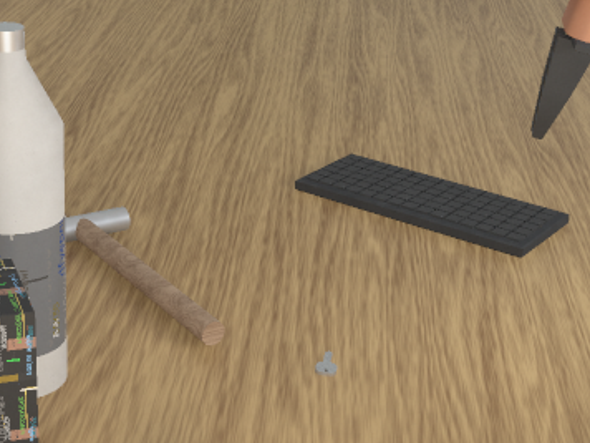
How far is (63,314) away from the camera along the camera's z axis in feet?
3.371

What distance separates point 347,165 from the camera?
155.3 centimetres

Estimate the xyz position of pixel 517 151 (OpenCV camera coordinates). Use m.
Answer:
(0.303, -0.094, 1.692)

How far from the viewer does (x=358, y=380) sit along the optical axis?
3.585 ft

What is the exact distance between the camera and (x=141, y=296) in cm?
121.6

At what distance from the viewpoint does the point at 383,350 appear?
3.763 feet

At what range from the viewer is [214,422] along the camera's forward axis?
1.012m

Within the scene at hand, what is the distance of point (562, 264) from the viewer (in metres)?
1.356

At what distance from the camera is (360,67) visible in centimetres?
203.2

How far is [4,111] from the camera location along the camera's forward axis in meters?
0.930
